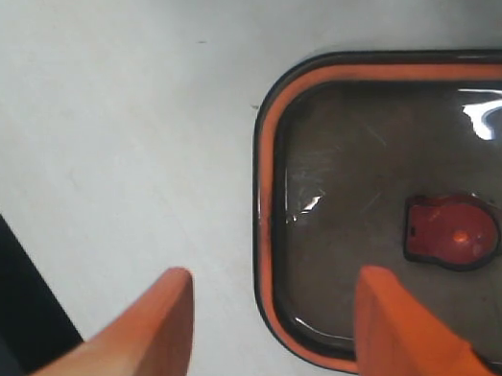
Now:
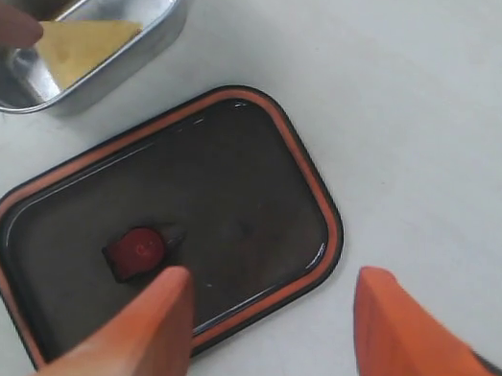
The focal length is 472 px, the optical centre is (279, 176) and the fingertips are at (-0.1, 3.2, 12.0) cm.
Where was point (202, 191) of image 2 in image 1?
out of view
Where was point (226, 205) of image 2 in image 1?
out of view
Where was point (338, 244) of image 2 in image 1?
out of view
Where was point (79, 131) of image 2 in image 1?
[468, 7]
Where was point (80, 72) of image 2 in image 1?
out of view
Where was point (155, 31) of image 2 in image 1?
out of view
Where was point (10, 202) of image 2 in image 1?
[328, 76]
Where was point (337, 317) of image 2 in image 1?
out of view
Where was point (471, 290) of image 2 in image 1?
out of view
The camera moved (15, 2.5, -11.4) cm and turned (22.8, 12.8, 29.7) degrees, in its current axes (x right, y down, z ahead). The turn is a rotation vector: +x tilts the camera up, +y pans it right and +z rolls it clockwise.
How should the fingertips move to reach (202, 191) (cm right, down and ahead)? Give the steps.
Same point in image 1: out of view, so can't triangulate
Estimated depth ≈ 32.9 cm
Right of the camera = (x - centre x) × depth / focal length = (202 - 279) × 32.9 / 472 = -5.4 cm
Down from the camera = (y - centre y) × depth / focal length = (191 - 176) × 32.9 / 472 = 1.0 cm
From the fingertips = (right, down, depth) - fingertips = (-5.4, 1.0, 32.9) - (-0.1, 3.2, 12.0) = (-5.3, -2.2, 20.9) cm
Is that point where the fingertips would close? no
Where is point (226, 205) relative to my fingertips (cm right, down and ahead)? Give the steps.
Same point in image 1: out of view, so can't triangulate
Estimated depth ≈ 33.0 cm
Right of the camera = (x - centre x) × depth / focal length = (226 - 279) × 33.0 / 472 = -3.7 cm
Down from the camera = (y - centre y) × depth / focal length = (205 - 176) × 33.0 / 472 = 2.0 cm
From the fingertips = (right, down, depth) - fingertips = (-3.7, 2.0, 33.0) - (-0.1, 3.2, 12.0) = (-3.6, -1.2, 21.0) cm
Is that point where the fingertips would close? no
